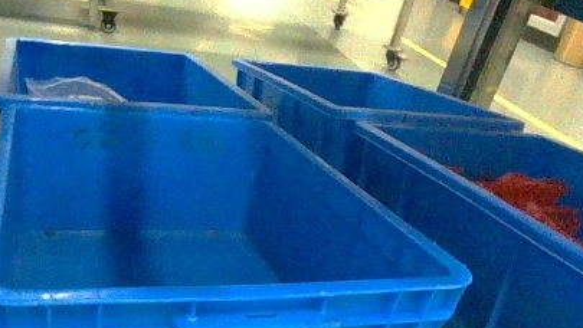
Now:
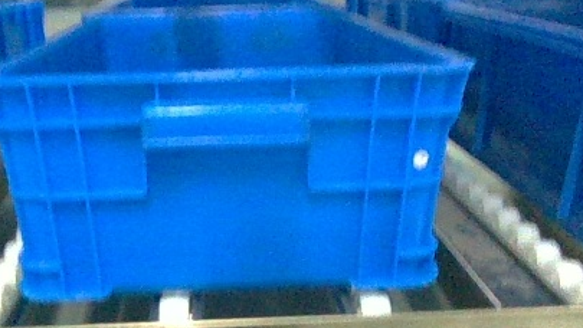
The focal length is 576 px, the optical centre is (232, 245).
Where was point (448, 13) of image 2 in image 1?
[361, 131]
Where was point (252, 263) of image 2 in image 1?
out of view
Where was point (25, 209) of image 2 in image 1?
out of view
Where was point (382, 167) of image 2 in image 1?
out of view
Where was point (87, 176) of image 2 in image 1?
out of view
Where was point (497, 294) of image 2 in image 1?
out of view
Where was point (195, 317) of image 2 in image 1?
out of view
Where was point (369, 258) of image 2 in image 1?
out of view
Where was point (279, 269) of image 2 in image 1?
out of view
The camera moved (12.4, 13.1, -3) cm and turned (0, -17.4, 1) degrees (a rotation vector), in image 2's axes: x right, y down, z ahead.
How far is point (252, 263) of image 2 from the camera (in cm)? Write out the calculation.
In image 1: out of view, so can't triangulate
Depth ≈ 41.8 cm
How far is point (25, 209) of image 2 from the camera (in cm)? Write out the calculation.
In image 1: out of view, so can't triangulate
Depth ≈ 39.5 cm
